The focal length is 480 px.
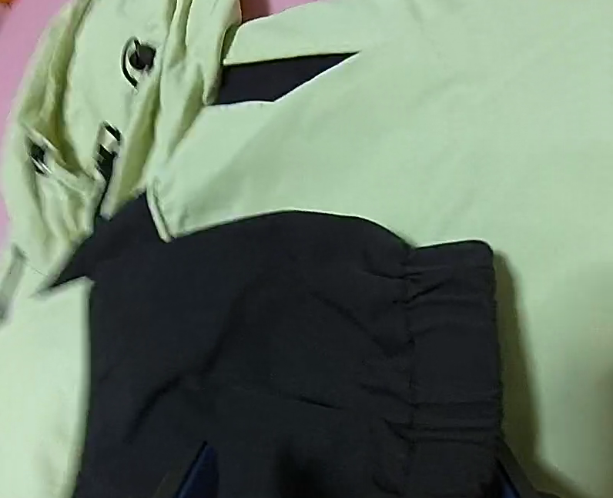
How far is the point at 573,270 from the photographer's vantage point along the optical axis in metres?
0.106

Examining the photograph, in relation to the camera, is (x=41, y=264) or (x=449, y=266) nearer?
(x=449, y=266)

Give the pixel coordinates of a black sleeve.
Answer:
(298,379)

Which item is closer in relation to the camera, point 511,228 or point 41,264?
point 511,228

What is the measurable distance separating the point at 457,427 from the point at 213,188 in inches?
5.00

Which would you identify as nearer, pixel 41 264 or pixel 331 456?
pixel 331 456

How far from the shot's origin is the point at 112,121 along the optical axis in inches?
10.04

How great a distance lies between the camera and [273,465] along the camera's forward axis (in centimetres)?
12.6

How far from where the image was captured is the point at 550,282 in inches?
4.31

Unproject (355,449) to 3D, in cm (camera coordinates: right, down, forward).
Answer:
(1.2, 5.2, 11.5)

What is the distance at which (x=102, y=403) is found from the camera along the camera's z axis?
0.179m

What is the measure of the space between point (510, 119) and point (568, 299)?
5.9cm

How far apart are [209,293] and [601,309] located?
0.121 m

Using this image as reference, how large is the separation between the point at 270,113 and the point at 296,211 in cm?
5.4

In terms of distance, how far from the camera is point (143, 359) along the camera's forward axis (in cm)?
16.7

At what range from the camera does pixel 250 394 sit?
0.463ft

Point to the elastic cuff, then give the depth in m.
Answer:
(452, 333), 0.112 m

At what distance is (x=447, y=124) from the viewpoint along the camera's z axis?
14.4 cm

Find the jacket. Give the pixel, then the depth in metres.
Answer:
(575, 141), 0.117 metres

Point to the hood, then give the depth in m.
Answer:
(128, 48), 0.256 m

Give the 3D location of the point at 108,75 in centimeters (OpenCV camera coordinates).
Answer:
(-12.6, -11.4, 26.8)
